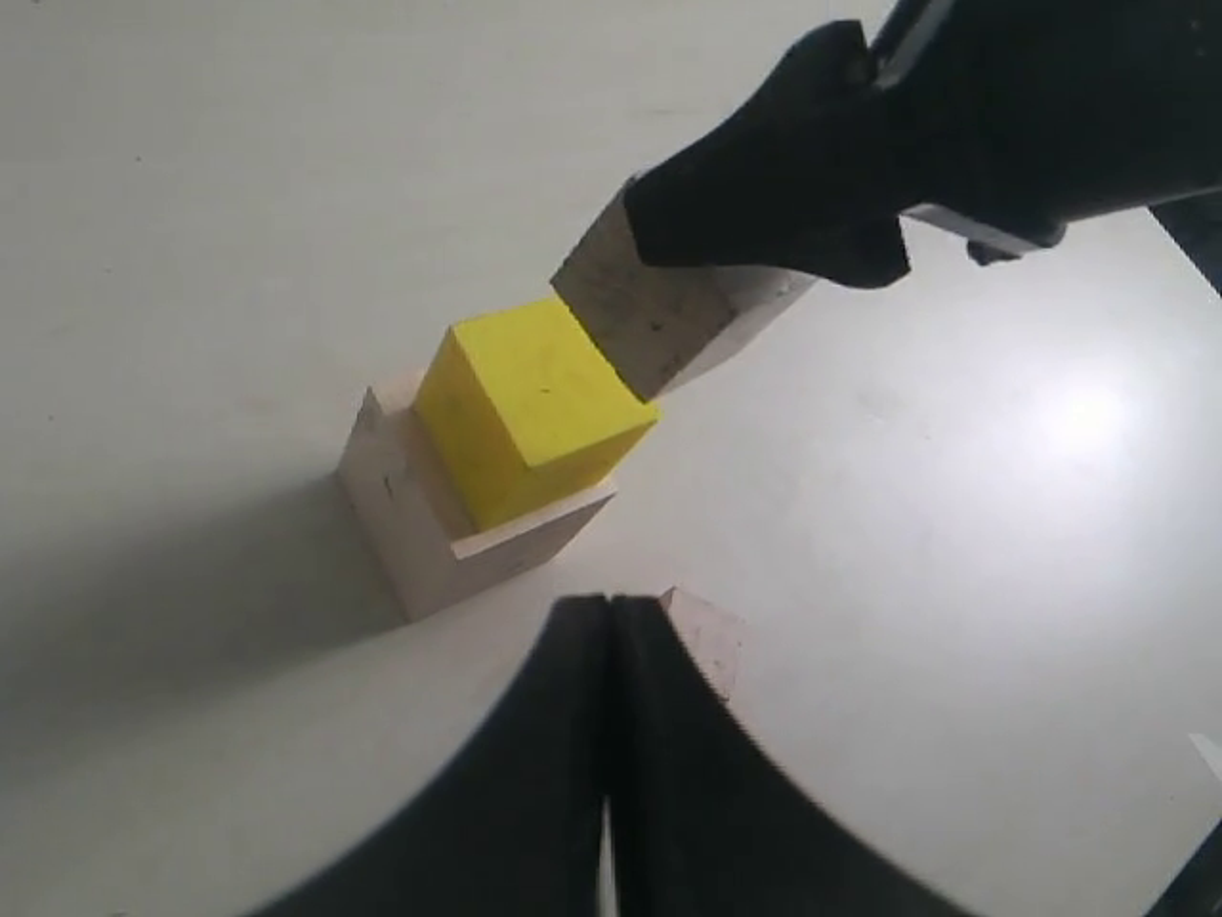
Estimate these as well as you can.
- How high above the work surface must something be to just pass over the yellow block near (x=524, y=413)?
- Around 5 inches
